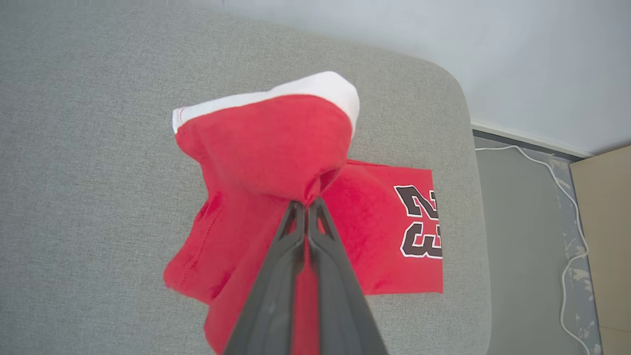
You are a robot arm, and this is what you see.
Along the viewing direction, how far away is pixel column 328, row 50? Report lengths in mm. A rough figure will do. Leave out the unit.

361

Please estimate how far pixel column 401, row 235 lies from pixel column 452, row 275. Report lengths in mm. A rough figure will do. Leave out the unit.

112

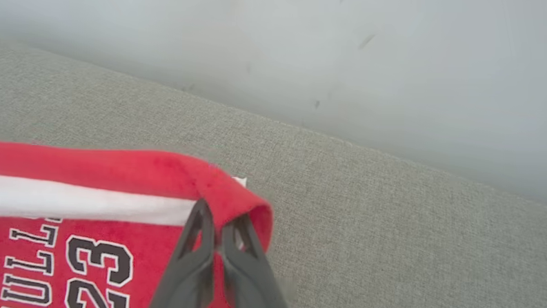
Along the viewing direction, how far away is the pale wall @ column 271, row 7? Report lengths in mm. A rough figure will do. Leave out the unit.

328

Please estimate how far pixel column 232, row 6 lies from the pale wall @ column 271, row 7. Report lengths in mm. A rough figure will do. Leave out the unit.

41

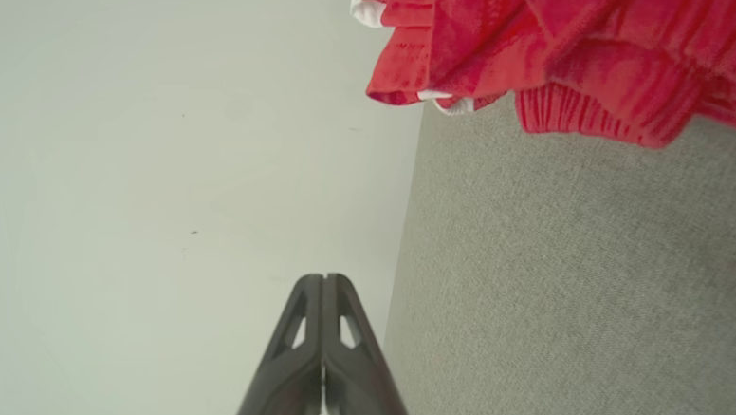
Along the viewing direction, how far away is the garment @ column 644, row 2? Report lengths in mm. A rough figure will do. Leave out the unit.

90

Please estimate how far the garment @ column 644, row 2 lies from pixel column 256, row 339. Report lengths in mm. A rough figure will do. Leave out the unit.

689

